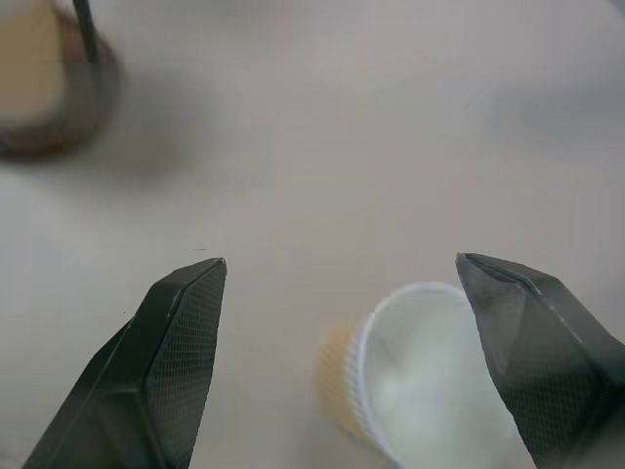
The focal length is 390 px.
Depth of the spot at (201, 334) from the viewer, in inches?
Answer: 3.2 inches
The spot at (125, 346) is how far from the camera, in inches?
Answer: 2.4 inches
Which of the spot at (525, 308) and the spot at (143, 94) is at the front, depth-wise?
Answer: the spot at (525, 308)
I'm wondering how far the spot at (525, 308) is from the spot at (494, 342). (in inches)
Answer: 0.6 inches
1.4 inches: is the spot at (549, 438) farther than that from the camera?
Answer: yes
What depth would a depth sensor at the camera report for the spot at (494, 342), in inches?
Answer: 3.3 inches
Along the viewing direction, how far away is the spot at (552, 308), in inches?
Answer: 2.6 inches
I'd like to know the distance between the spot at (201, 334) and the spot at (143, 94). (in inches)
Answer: 7.7 inches
